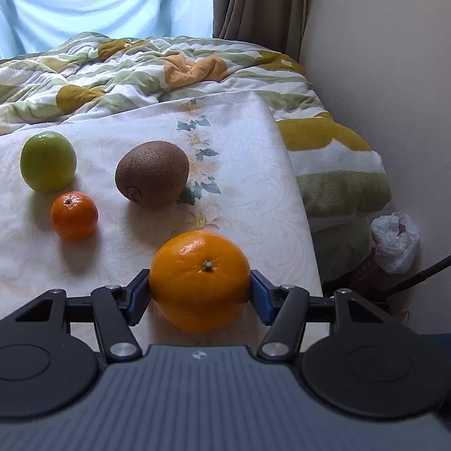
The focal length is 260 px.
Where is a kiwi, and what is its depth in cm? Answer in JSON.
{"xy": [151, 178], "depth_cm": 17.5}
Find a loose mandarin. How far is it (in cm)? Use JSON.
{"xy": [73, 215], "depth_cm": 16.3}
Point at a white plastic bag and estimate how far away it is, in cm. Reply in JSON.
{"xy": [396, 241], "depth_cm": 46.9}
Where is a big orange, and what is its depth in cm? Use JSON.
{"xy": [200, 279], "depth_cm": 11.0}
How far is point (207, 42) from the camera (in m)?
0.918
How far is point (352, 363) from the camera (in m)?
0.045
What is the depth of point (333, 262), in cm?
48.4
